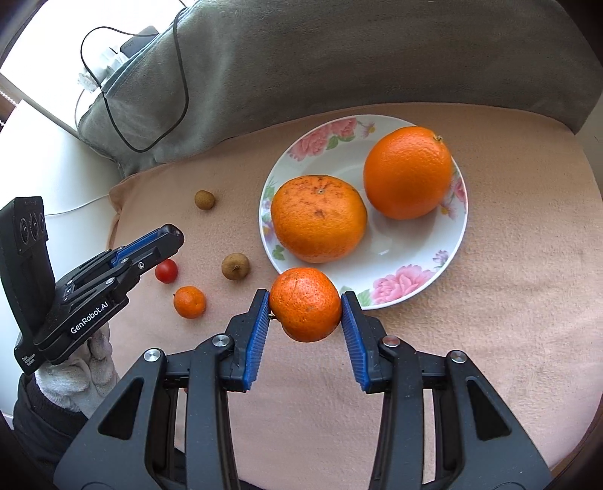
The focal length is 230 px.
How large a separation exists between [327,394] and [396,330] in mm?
74

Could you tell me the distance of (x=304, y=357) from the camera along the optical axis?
0.556 ft

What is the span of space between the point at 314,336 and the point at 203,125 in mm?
262

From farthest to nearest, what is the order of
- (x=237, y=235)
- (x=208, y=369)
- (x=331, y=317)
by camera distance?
(x=237, y=235) → (x=331, y=317) → (x=208, y=369)

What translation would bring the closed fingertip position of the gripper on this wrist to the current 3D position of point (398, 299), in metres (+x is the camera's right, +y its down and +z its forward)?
(0.059, 0.002, 0.006)

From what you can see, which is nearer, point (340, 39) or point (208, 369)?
point (208, 369)

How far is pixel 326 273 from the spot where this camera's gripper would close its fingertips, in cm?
4.6

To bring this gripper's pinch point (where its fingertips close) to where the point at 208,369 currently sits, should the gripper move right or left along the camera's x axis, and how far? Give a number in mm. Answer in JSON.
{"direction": "left", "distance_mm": 31}

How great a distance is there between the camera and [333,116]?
0.221m

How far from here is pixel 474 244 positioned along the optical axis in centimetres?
14.7

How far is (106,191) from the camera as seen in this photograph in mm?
344

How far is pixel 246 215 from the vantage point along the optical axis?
0.235 m

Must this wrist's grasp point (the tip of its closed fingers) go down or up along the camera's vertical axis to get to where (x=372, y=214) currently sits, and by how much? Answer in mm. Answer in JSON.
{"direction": "up", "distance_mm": 56}

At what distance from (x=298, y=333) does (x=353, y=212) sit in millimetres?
82

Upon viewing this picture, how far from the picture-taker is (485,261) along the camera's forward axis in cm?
13.9

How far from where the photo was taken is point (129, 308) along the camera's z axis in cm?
27.9

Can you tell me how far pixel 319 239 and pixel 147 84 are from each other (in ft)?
0.816

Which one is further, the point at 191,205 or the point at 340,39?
the point at 191,205

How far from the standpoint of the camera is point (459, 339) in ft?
0.426

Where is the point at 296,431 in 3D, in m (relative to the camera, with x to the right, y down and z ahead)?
(-0.006, 0.165, 0.148)

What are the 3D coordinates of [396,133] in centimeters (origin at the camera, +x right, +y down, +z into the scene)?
(6.0, -6.7, 13.0)

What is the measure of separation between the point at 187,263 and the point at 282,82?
22.1 centimetres

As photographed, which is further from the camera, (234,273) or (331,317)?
(234,273)

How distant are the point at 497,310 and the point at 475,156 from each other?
13.6 centimetres

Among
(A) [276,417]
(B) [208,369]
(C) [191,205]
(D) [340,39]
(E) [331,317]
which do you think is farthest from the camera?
(C) [191,205]

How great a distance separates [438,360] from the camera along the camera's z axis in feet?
0.220

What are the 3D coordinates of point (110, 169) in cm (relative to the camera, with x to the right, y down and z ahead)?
(-39.8, -14.3, 34.2)
